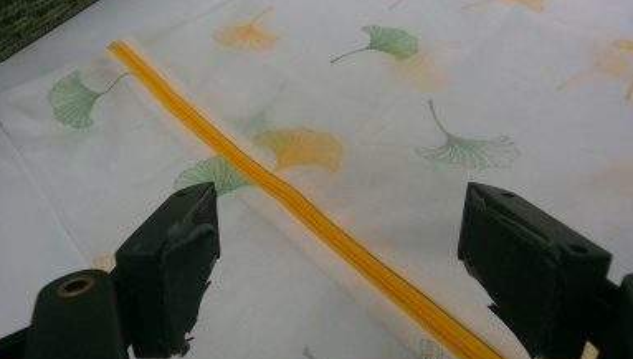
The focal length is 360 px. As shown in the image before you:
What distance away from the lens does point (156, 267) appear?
0.064m

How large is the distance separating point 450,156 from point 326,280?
0.315 ft

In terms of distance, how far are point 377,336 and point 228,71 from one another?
199mm

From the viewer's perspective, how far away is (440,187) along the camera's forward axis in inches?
7.26

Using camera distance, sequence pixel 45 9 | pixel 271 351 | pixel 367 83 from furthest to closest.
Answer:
pixel 45 9 → pixel 367 83 → pixel 271 351

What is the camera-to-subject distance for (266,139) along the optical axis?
0.213 metres

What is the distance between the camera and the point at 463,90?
0.749ft

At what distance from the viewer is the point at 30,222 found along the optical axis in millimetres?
191

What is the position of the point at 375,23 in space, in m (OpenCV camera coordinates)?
(0.046, -0.121, 0.281)

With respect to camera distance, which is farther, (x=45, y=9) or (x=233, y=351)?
(x=45, y=9)

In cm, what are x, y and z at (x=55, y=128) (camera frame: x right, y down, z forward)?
(-17.4, -3.4, 23.4)

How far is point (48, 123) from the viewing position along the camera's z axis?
0.238m

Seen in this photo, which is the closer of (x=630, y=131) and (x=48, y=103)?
(x=630, y=131)

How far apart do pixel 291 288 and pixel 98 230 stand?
10.9 centimetres

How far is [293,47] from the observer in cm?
26.9

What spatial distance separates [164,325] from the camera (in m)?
0.066

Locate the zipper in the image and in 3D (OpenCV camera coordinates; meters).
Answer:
(306, 205), at (-0.005, 0.014, 0.184)
